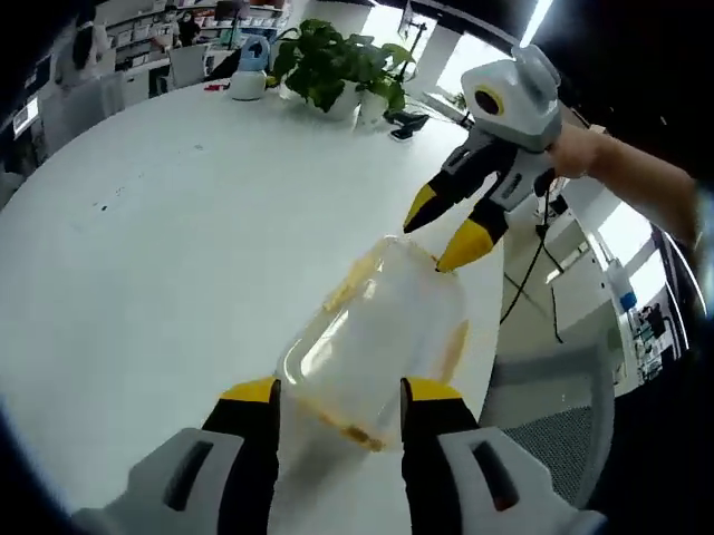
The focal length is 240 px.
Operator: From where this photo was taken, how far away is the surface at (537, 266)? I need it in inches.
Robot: around 83.2 inches
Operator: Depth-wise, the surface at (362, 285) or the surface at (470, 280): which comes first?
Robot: the surface at (362, 285)
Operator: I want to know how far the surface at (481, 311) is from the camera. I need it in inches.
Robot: around 12.6 inches
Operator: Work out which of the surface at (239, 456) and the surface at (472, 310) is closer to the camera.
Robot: the surface at (239, 456)
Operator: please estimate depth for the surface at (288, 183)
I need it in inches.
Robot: around 13.4 inches
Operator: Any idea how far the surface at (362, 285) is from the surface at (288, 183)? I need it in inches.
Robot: around 7.9 inches
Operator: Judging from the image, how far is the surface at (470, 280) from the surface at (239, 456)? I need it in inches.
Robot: around 14.9 inches
